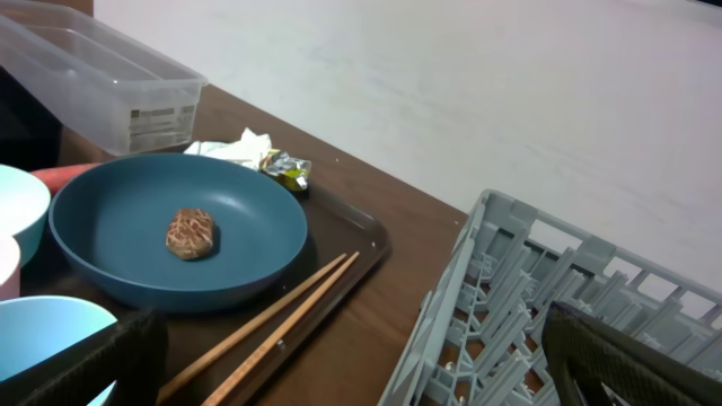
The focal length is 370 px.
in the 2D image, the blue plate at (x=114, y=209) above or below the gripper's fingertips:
Above.
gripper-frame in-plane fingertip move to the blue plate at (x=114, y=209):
9.0 inches to the left and 3.0 inches down.
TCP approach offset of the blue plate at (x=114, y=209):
9.1 inches.
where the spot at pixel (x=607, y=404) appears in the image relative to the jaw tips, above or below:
Below.
